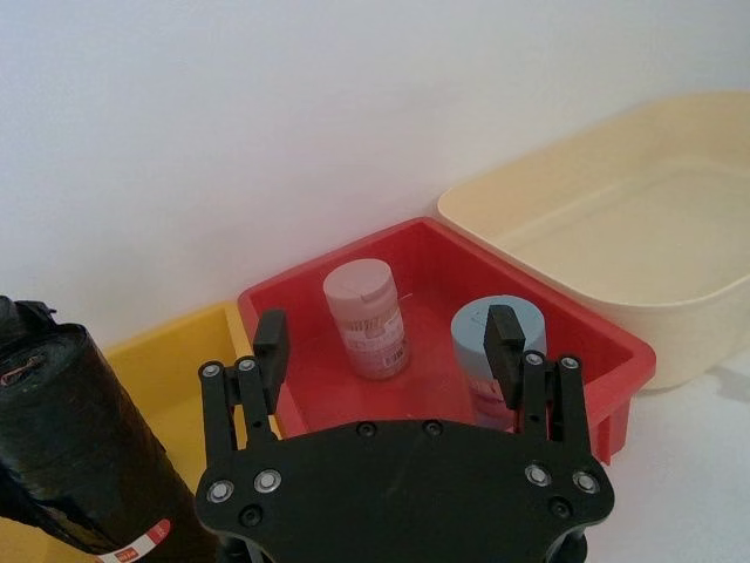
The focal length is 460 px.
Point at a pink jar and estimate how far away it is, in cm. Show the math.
Location: (367, 317)
Endpoints: (352, 262), (384, 378)
Apparent size = √((384 − 352)² + (378 − 262)²) = 120 px
Physical size ≈ 9.2 cm
Depth = focal length × physical size / apparent size = 460 × 9.2 / 120 = 35.3 cm
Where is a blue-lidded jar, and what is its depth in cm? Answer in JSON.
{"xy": [469, 333], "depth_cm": 25.6}
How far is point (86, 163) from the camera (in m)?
0.305
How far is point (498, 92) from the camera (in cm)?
43.8
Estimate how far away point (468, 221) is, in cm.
46.1
